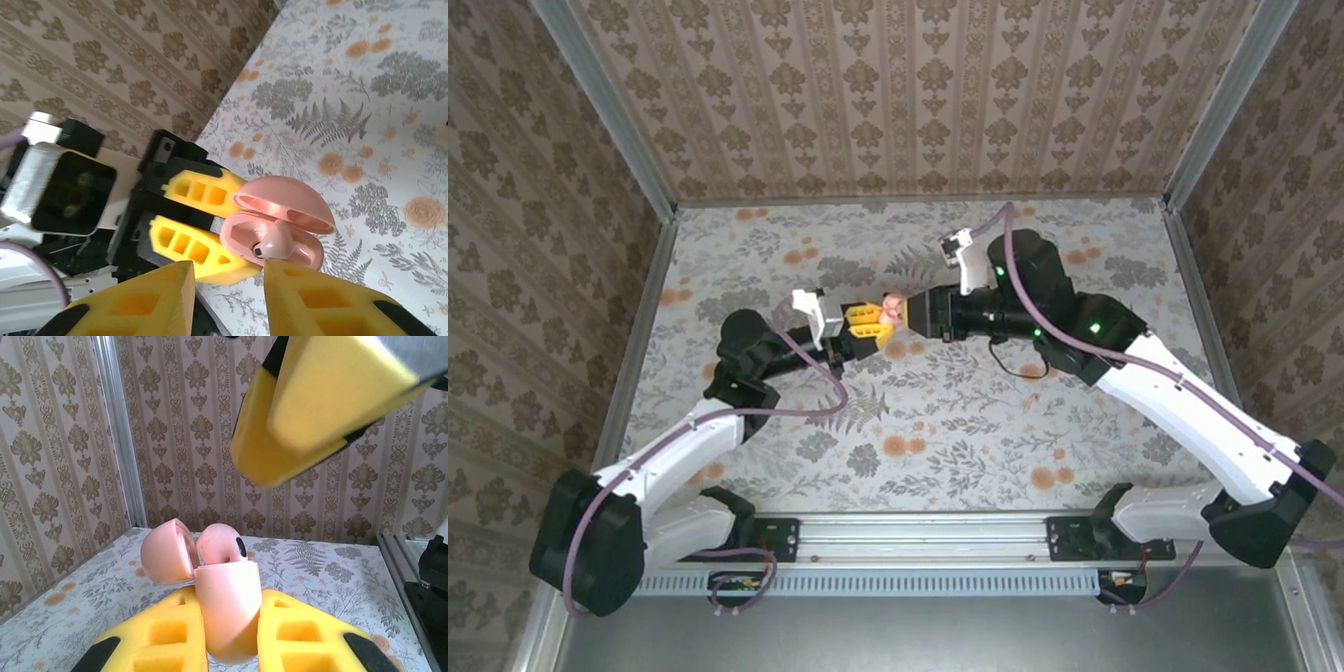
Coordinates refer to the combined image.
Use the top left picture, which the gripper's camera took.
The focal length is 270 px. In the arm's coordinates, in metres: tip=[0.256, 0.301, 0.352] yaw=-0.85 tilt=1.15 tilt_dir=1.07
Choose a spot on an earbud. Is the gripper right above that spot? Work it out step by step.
Earbud: pixel (276, 241)
Where the gripper would land: (400, 323)
Error right in the picture: about 0.005 m (measured parallel to the ground, though from here the point appears left of the landing spot)
Error up in the picture: about 0.017 m
Picture right, in the arm's axes = (cos(yaw), sin(yaw)) = (cos(-0.85), sin(-0.85)) = (0.660, -0.751)
Picture up, in the arm's axes = (-sin(yaw), cos(yaw)) = (0.751, 0.660)
Move = error right * picture right + error up * picture up = 0.005 * (0.660, -0.751) + 0.017 * (0.751, 0.660) = (0.016, 0.007) m
Target = tip + move = (0.256, 0.301) + (0.016, 0.007) = (0.272, 0.308) m
Length of the move = sqrt(0.016^2 + 0.007^2) = 0.017 m
Lined up (within 0.02 m)? 0.017 < 0.02, so yes
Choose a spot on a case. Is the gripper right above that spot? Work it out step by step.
Case: pixel (308, 248)
Where the gripper would land: (400, 323)
Error right in the picture: about 0.013 m (measured parallel to the ground, though from here the point appears left of the landing spot)
Error up in the picture: about 0.015 m
Picture right, in the arm's axes = (cos(yaw), sin(yaw)) = (cos(-0.85), sin(-0.85)) = (0.660, -0.751)
Picture up, in the arm's axes = (-sin(yaw), cos(yaw)) = (0.751, 0.660)
Move = error right * picture right + error up * picture up = 0.013 * (0.660, -0.751) + 0.015 * (0.751, 0.660) = (0.020, 0.000) m
Target = tip + move = (0.256, 0.301) + (0.020, 0.000) = (0.276, 0.301) m
Length of the move = sqrt(0.020^2 + 0.000^2) = 0.02000 m
Lined up (within 0.02 m)? 0.02000 >= 0.02, so no
